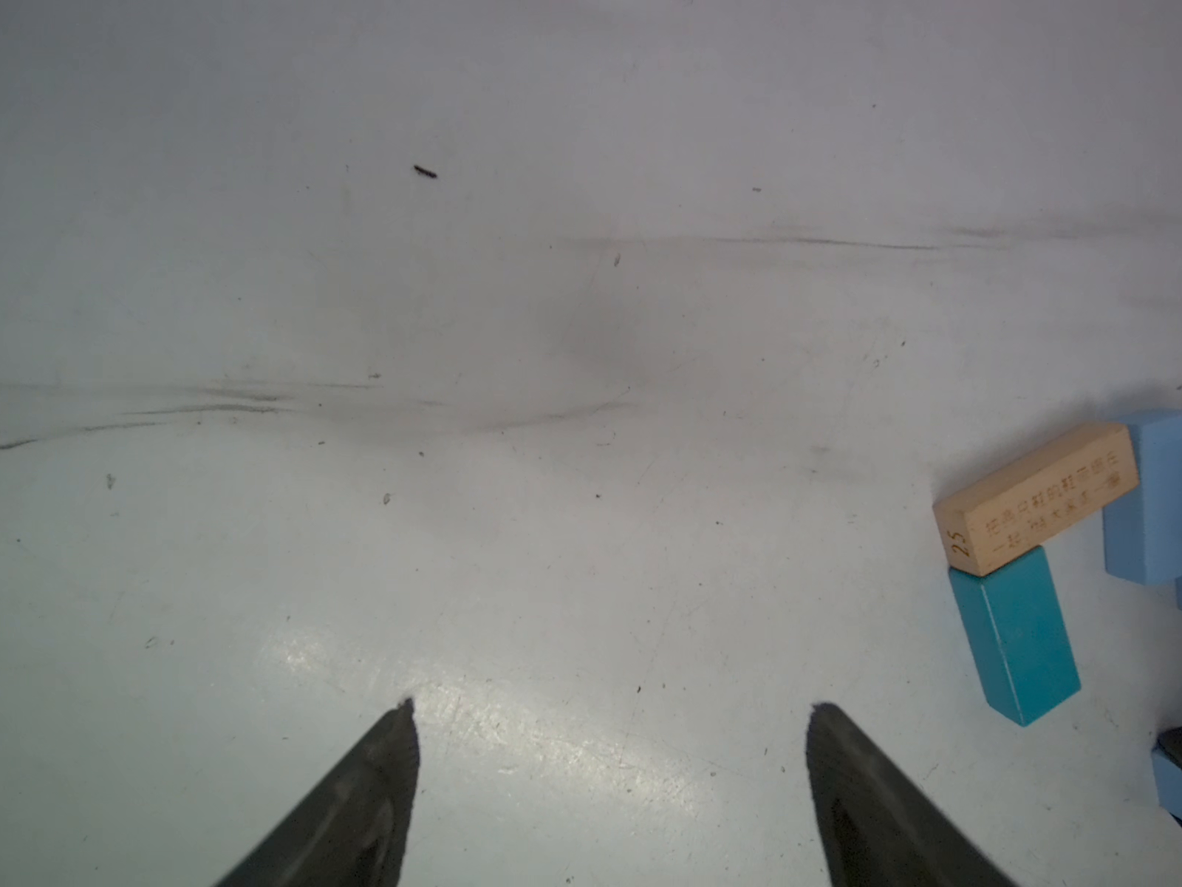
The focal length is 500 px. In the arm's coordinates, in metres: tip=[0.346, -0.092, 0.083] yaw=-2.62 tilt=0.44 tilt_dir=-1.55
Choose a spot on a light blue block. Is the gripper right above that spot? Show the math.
Light blue block: pixel (1154, 522)
Where the gripper would land: (543, 588)
Gap right in the image ≈ 0.230 m
Gap up in the image ≈ 0.013 m
Image right, in the arm's axes = (cos(yaw), sin(yaw)) = (cos(-2.62), sin(-2.62)) = (-0.867, -0.498)
Image up, in the arm's axes = (-sin(yaw), cos(yaw)) = (0.498, -0.867)
Move = gap right × image right + gap up × image up = 0.230 × (-0.867, -0.498) + 0.013 × (0.498, -0.867) = (-0.193, -0.126) m
New position = tip + move = (0.346, -0.092) + (-0.193, -0.126) = (0.153, -0.218) m
Distance to move = √((-0.193)² + (-0.126)²) = 0.230 m
Lined up (within 0.02 m)? 0.230 ≥ 0.02, so no
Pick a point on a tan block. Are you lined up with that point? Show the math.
Tan block: pixel (1041, 494)
Where the gripper would land: (543, 588)
Gap right in the image ≈ 0.177 m
Gap up in the image ≈ 0.025 m
Image right, in the arm's axes = (cos(yaw), sin(yaw)) = (cos(-2.62), sin(-2.62)) = (-0.867, -0.498)
Image up, in the arm's axes = (-sin(yaw), cos(yaw)) = (0.498, -0.867)
Move = gap right × image right + gap up × image up = 0.177 × (-0.867, -0.498) + 0.025 × (0.498, -0.867) = (-0.141, -0.110) m
New position = tip + move = (0.346, -0.092) + (-0.141, -0.110) = (0.205, -0.202) m
Distance to move = √((-0.141)² + (-0.110)²) = 0.179 m
Lined up (within 0.02 m)? 0.179 ≥ 0.02, so no
